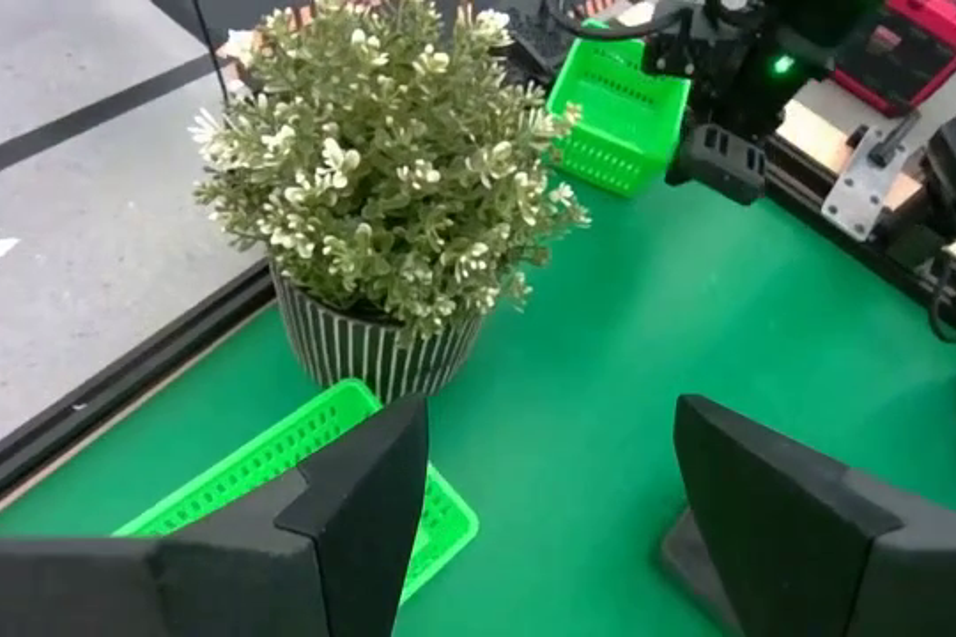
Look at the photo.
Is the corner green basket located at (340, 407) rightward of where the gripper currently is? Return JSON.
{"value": false}
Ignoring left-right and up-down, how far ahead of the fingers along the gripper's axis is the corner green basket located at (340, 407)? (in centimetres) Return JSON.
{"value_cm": 20.0}
